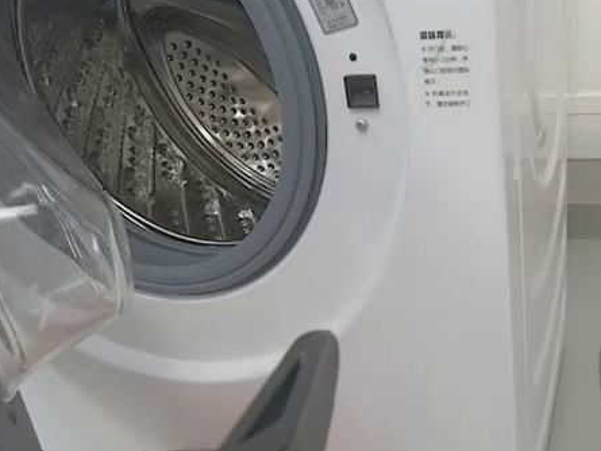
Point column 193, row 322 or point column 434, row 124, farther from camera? point column 193, row 322
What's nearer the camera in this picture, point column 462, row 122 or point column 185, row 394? point column 462, row 122
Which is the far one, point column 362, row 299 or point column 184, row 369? point column 184, row 369
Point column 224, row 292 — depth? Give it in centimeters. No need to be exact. approx. 59cm
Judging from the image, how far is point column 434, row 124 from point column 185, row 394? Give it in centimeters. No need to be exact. approx. 36cm
